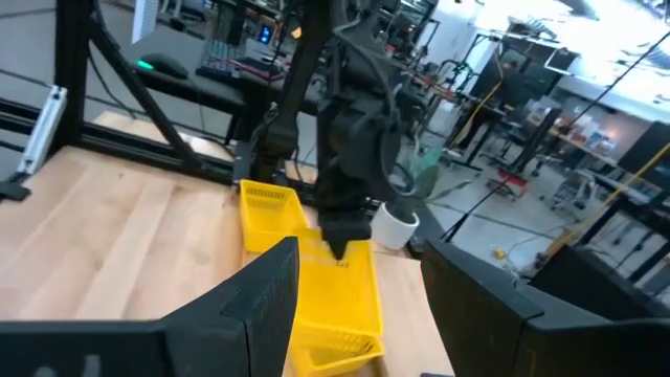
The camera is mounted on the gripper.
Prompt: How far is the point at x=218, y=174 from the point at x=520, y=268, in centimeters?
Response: 292.8 cm

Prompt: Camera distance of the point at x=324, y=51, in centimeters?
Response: 61.1 cm

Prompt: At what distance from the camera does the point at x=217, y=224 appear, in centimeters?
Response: 59.7 cm

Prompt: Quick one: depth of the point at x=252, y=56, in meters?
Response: 1.178 m

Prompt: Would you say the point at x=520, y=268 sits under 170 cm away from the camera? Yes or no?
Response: No

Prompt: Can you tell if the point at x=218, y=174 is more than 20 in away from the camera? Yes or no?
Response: Yes

